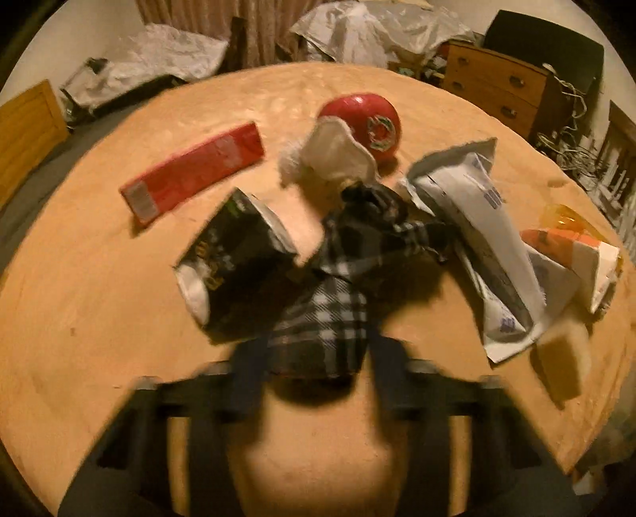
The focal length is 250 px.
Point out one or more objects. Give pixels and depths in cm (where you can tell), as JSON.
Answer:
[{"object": "black torn package", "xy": [235, 263], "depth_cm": 10.5}, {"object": "orange-white carton", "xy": [572, 255]}, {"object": "black-and-white plaid slipper", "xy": [322, 318], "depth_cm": 9.5}, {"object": "red flat box", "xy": [191, 171], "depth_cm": 17.7}, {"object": "torn white mailer", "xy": [485, 231], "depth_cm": 10.8}, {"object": "tan bedspread", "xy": [80, 286]}]

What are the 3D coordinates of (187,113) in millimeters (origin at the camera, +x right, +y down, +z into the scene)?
(-303, -339, 417)

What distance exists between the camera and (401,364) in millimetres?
79

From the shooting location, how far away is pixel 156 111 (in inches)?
20.00

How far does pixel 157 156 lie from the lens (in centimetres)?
27.0

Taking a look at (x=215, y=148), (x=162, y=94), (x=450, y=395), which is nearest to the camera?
(x=450, y=395)

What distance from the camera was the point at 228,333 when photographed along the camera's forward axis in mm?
119

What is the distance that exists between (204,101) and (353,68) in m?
0.645

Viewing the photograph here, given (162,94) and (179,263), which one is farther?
(162,94)

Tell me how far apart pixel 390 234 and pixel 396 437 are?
0.096 m

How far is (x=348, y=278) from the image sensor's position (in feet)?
0.335

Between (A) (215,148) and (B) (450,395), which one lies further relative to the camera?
(A) (215,148)

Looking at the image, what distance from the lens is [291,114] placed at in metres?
0.340

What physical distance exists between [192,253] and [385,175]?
17.5 cm

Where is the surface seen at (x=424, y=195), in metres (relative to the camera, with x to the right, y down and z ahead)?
(0.060, -0.038, 0.127)

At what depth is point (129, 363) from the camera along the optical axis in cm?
10.1

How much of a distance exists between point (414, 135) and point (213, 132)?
0.296 m

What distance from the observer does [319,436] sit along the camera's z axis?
8.9 centimetres
